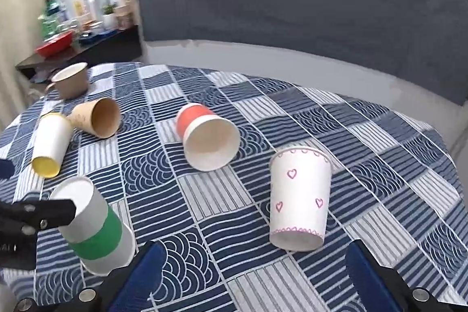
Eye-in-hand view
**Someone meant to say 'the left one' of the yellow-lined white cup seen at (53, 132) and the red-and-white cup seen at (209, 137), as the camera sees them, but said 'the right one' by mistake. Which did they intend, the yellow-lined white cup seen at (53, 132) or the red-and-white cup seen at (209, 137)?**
the yellow-lined white cup

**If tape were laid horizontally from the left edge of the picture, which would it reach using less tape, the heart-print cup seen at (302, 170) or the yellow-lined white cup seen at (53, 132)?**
the yellow-lined white cup

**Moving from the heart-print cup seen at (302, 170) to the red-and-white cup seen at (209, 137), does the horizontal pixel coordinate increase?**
no

